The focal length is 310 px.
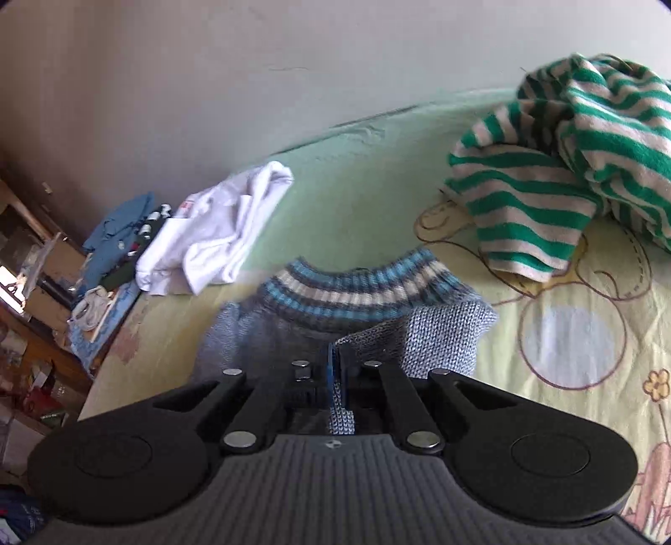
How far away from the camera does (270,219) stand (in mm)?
381

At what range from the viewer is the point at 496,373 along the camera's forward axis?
0.478 ft

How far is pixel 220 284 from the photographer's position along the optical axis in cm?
34.5

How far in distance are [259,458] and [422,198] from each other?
0.252m

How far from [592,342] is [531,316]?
0.042m

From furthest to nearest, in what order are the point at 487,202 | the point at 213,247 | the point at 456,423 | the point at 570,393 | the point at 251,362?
1. the point at 213,247
2. the point at 251,362
3. the point at 487,202
4. the point at 570,393
5. the point at 456,423

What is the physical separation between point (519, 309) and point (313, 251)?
0.191m

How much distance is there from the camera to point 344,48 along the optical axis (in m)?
0.338

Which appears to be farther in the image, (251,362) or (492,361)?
(251,362)

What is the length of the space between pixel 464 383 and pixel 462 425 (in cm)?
1.8

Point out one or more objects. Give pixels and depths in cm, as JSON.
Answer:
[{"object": "white garment", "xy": [214, 235], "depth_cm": 36.4}, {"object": "striped collar", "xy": [357, 289], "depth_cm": 20.9}, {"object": "green-and-white striped garment", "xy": [554, 168], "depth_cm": 15.1}]

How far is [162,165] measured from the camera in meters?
0.685

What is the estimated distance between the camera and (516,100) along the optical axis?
0.550 feet

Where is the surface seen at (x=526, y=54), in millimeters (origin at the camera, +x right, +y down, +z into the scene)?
(228, -258, 251)

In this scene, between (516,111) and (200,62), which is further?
(200,62)

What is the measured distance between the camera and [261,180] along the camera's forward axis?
0.381 metres

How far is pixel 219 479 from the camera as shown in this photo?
0.146ft

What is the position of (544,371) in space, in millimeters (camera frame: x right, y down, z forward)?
(110, 52, 131)
